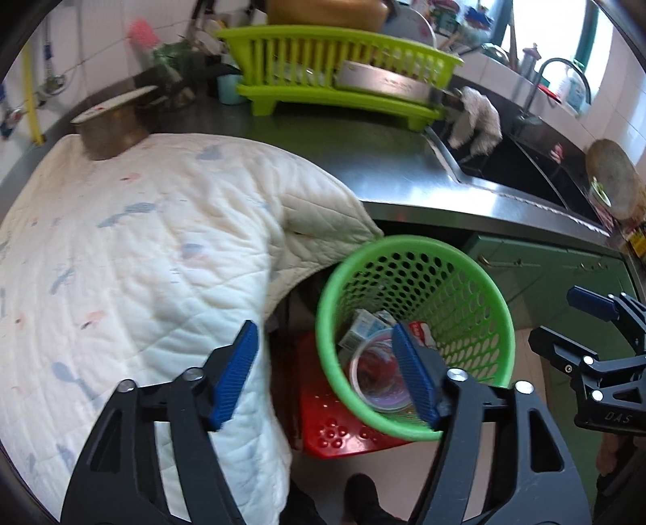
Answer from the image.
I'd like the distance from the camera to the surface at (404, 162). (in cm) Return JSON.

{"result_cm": 34.3}

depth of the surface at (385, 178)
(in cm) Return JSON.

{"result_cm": 31.2}

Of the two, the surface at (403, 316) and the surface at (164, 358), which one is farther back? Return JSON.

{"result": "surface at (403, 316)"}

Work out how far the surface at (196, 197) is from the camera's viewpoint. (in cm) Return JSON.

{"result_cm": 24.0}

